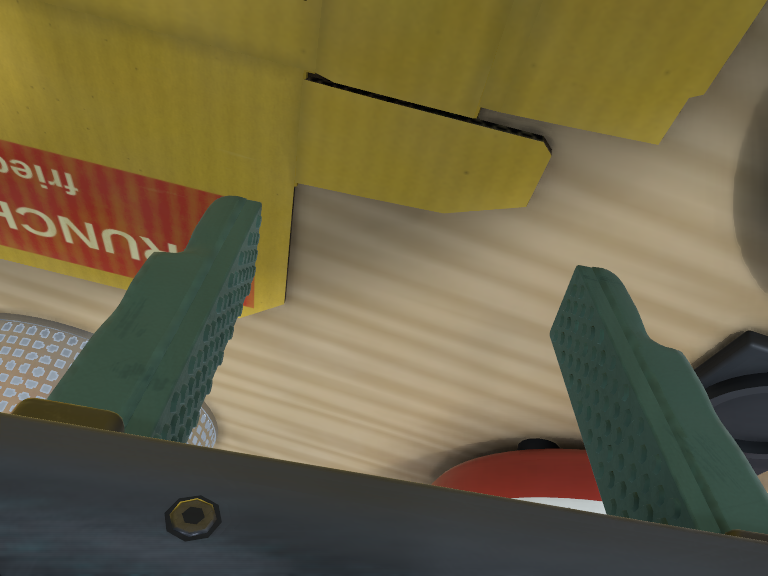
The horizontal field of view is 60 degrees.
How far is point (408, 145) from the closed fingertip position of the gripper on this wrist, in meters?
0.068

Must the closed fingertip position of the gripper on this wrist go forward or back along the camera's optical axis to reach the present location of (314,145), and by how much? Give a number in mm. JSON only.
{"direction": "forward", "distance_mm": 62}

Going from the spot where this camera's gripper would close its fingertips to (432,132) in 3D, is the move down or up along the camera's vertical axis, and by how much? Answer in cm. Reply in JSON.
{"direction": "up", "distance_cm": 4.3}

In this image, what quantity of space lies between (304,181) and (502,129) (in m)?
0.070

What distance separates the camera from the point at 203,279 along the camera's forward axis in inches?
4.46

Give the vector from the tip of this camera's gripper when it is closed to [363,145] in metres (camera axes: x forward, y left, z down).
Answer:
(0.058, 0.013, -0.041)

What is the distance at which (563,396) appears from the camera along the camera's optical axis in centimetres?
31.0

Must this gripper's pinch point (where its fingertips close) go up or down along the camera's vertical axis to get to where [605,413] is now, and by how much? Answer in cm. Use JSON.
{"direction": "down", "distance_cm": 2.7}

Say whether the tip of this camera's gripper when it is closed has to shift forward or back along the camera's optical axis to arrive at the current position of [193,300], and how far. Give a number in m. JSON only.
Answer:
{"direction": "back", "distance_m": 0.045}

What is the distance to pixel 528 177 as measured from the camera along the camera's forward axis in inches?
8.20

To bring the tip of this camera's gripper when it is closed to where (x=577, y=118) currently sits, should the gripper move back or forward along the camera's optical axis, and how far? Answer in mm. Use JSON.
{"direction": "forward", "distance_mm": 36}

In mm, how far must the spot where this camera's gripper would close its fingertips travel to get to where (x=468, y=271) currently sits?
104

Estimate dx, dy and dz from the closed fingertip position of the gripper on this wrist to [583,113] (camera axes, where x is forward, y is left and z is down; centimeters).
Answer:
(3.4, -5.0, -4.5)

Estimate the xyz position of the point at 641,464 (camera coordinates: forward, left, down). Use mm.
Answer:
(105, -41, 28)

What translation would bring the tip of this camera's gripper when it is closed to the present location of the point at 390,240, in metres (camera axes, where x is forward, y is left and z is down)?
(0.095, 0.004, -0.014)

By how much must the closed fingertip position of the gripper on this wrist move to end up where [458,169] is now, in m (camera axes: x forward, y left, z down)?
(0.058, -0.017, -0.034)

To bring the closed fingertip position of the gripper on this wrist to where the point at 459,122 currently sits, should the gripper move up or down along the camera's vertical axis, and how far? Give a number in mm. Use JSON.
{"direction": "up", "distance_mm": 45}

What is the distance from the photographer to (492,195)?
0.217 metres

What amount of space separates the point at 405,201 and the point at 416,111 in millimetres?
37

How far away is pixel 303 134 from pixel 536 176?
0.245ft
